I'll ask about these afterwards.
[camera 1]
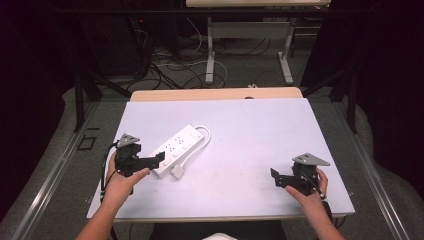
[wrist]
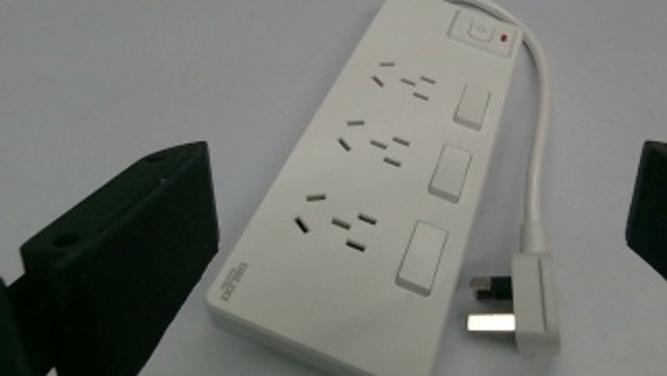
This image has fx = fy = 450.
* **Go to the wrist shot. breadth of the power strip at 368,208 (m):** 0.084
